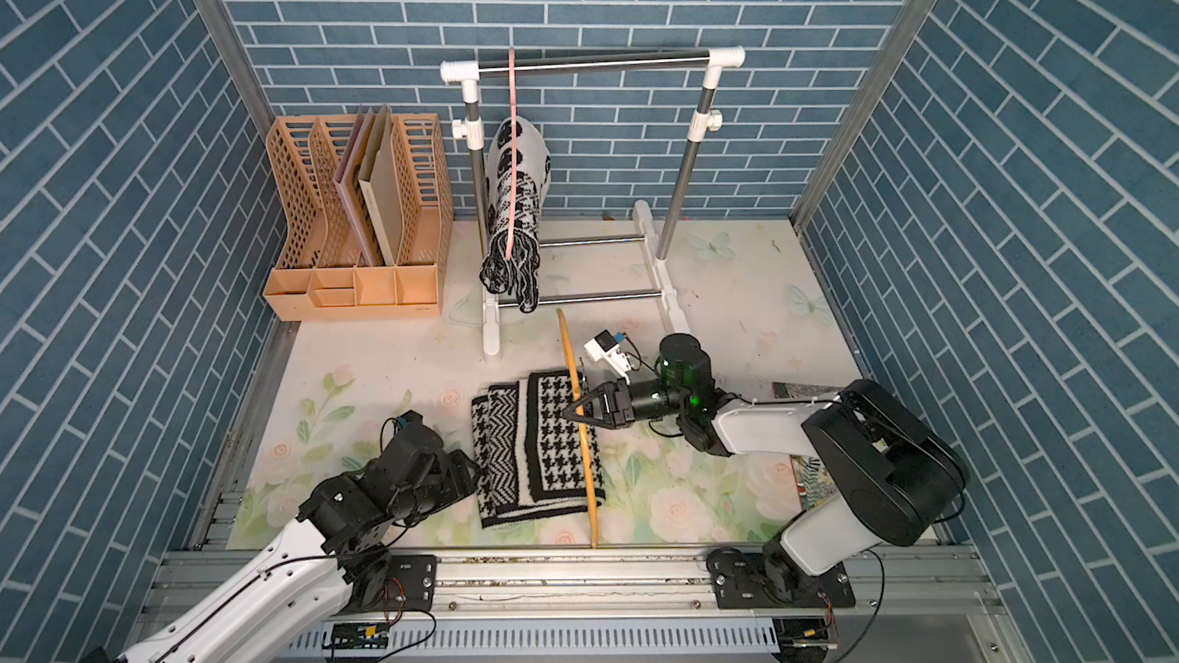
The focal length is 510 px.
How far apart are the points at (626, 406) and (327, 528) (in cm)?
40.5
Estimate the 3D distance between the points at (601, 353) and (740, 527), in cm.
35.4
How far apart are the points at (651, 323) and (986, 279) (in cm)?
53.1
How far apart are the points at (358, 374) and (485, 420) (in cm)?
27.7
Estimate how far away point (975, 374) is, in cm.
77.3
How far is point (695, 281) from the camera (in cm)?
112.9
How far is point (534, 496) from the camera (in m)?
0.78
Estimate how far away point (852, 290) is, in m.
1.08
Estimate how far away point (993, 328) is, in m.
0.75
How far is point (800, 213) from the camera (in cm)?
124.2
